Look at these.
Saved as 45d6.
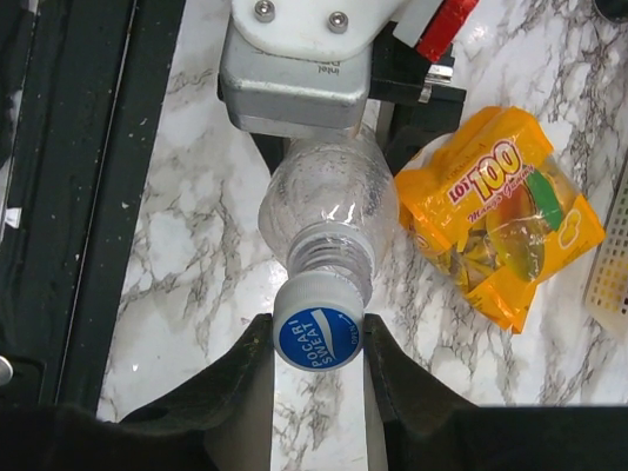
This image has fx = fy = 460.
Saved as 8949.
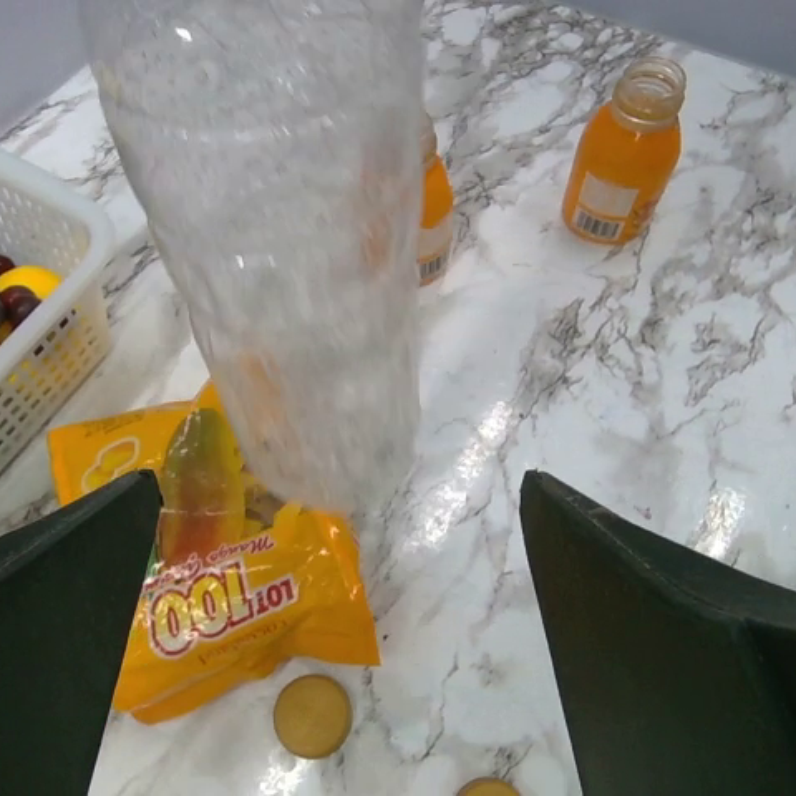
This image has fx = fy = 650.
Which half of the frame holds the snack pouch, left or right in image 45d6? Right
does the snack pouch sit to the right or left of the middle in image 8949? Left
